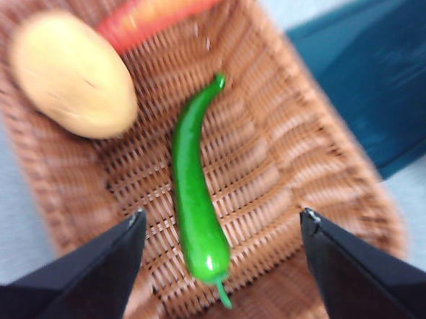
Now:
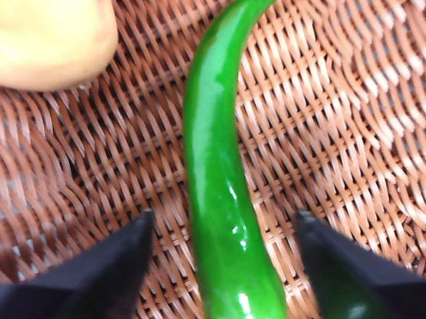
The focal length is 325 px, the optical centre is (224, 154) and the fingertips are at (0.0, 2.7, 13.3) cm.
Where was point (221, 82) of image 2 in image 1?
[192, 132]
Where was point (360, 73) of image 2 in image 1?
[270, 127]
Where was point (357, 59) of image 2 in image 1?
[268, 120]
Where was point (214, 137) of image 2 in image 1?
[189, 159]
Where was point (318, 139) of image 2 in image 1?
[248, 164]
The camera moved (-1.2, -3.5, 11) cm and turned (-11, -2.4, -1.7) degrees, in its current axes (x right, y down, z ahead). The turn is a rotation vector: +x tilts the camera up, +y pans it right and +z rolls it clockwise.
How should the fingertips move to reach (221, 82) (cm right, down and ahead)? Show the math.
Match in image 1: (192, 132)
Lens distortion: small
Corrected for the turn = (192, 132) rotated by (11, 2.4, 1.7) degrees = (207, 67)
Shift in y = 67 - 82 = -15 px
Pixels from centre = 67 - 154 = -87 px
Depth = (focal length × move down - pixels from centre × move ahead) / shift = (325 × (-3.5) - (-87) × 11) / (-15) = (-1137.5 - (-957)) / (-15) = -180.5 / (-15) = 12.0 cm
Right of the camera = (x - centre x) × depth / focal length = (221 - 224) × 12.0 / 325 = -0.1 cm
Down from the camera = (y - centre y) × depth / focal length = (82 - 154) × 12.0 / 325 = -2.7 cm
Offset = (right, down, depth) - fingertips = (-0.1, -2.7, 12.0) - (0.0, 2.7, 13.3) = (-0.1, -5.4, -1.3) cm
If I closed now, would that point be between the fingertips? no
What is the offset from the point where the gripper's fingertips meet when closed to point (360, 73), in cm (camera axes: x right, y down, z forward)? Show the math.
Match in image 1: (270, 127)
Lens distortion: small
Corrected for the turn = (270, 127) rotated by (11, 2.4, 1.7) degrees = (288, 64)
Shift in x = 288 - 360 = -72 px
Pixels from centre = 288 - 224 = 64 px
Depth = (focal length × move right - pixels from centre × move ahead) / shift = (325 × (-1.2) - 64 × 11) / (-72) = (-390 - 704) / (-72) = -1094 / (-72) = 15.2 cm
Right of the camera = (x - centre x) × depth / focal length = (360 - 224) × 15.2 / 325 = 6.4 cm
Down from the camera = (y - centre y) × depth / focal length = (73 - 154) × 15.2 / 325 = -3.8 cm
Offset = (right, down, depth) - fingertips = (6.4, -3.8, 15.2) - (0.0, 2.7, 13.3) = (6.4, -6.5, 1.9) cm
If I closed now, would that point be between the fingertips? no
